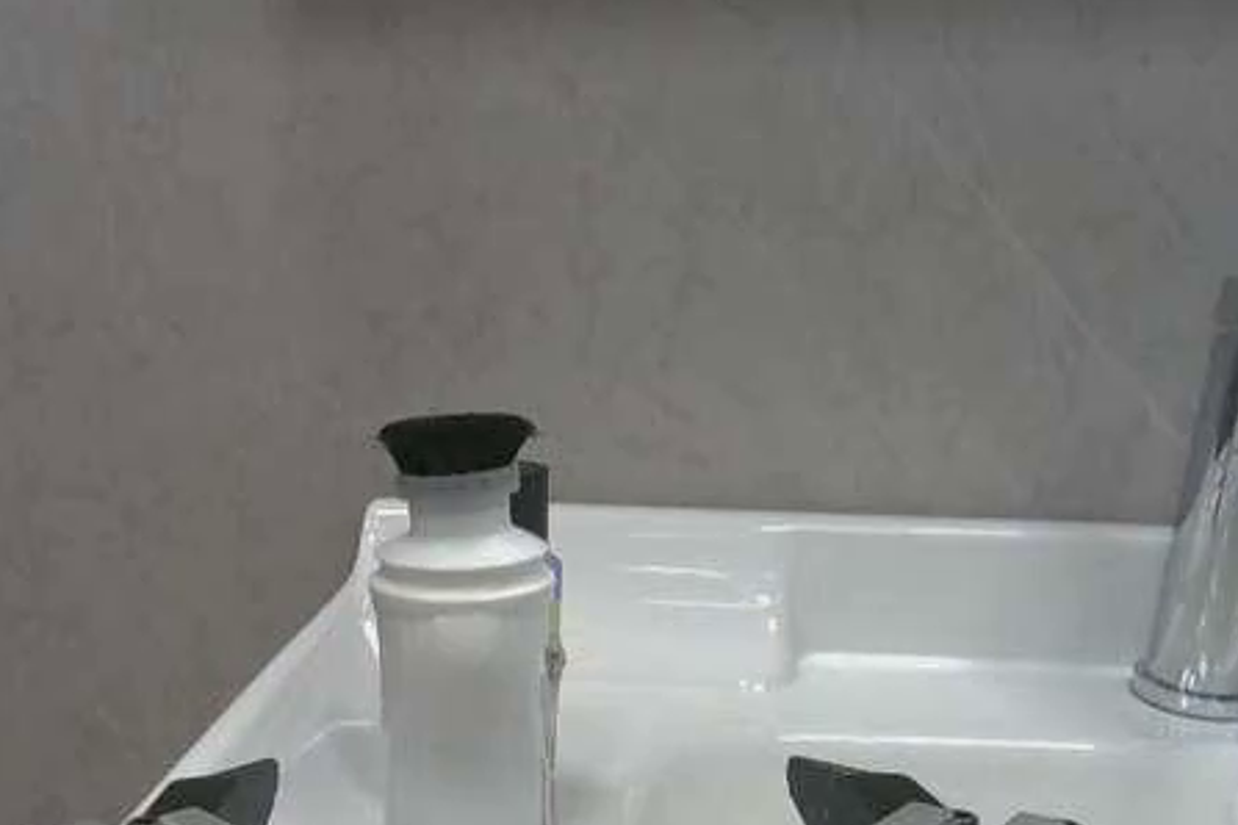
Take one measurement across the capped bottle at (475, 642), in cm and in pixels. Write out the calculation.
Real size: about 4.0 cm
Endpoints: (375, 642), (560, 642)
Size in the image = 560 - 375 = 185 px
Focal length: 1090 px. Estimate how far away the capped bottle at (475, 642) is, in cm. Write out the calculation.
Distance = focal length * real size / size in the image = 1090 * 4.0 / 185 = 23.6 cm
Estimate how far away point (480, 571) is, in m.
0.219
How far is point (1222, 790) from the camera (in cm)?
44.3
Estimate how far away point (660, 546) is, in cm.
54.4
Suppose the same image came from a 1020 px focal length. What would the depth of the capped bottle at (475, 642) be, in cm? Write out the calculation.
Distance = focal length * real size / size in the image = 1020 * 4.0 / 185 = 22.1 cm
